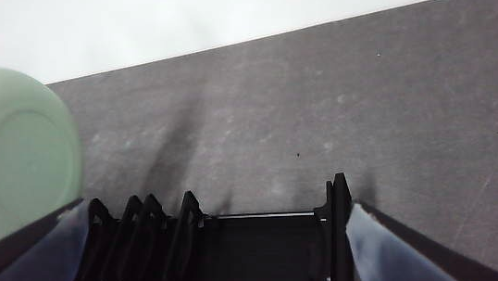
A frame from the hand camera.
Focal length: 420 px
<question>For someone looking through this camera's viewfinder, is the green plate located at (4, 154) on their left or right?</question>
<answer>Left.</answer>
<question>Is the green plate located at (4, 154) neither left of the centre nor in the exact middle of the photo?</question>
<answer>No.</answer>
